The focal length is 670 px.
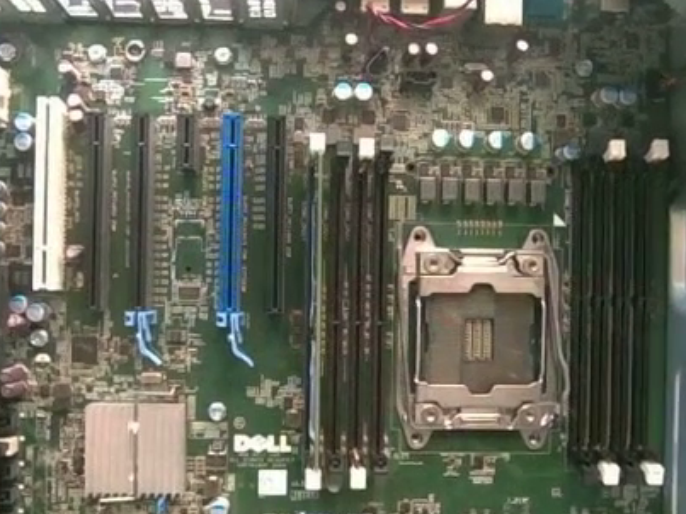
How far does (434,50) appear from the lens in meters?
0.313

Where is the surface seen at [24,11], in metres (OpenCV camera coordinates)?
(-0.143, -0.111, 0.296)

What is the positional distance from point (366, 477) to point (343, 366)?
53 mm

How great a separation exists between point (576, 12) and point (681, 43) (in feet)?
0.166

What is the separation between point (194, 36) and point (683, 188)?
24.1 cm

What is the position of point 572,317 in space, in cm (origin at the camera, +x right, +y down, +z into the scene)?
(10.9, 2.9, 32.5)

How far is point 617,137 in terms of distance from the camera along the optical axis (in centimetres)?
33.2

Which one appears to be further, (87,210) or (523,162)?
(523,162)

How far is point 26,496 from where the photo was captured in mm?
298

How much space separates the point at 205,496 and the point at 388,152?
180mm

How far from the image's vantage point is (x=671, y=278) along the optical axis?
331 mm

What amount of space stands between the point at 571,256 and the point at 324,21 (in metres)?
0.163

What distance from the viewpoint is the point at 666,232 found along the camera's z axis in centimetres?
33.3

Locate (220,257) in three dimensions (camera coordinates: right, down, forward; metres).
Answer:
(-0.057, 0.001, 0.306)

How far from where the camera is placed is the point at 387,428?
1.034ft

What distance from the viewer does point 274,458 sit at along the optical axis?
310 mm

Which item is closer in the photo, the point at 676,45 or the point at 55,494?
the point at 55,494

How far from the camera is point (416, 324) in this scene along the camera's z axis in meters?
0.316

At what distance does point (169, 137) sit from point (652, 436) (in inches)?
10.65

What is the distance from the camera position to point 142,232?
1.007 ft

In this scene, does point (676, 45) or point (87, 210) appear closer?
point (87, 210)
